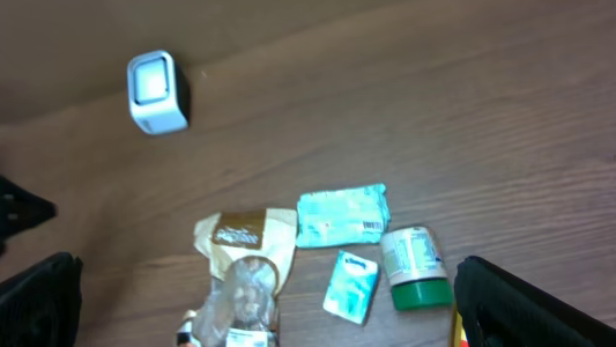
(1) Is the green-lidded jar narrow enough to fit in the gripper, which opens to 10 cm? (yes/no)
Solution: Yes
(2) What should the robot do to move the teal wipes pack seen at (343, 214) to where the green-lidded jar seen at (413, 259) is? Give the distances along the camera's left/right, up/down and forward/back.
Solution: Right by 6.1 cm, then down by 3.2 cm, then back by 9.0 cm
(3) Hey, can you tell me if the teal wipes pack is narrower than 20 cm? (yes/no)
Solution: Yes
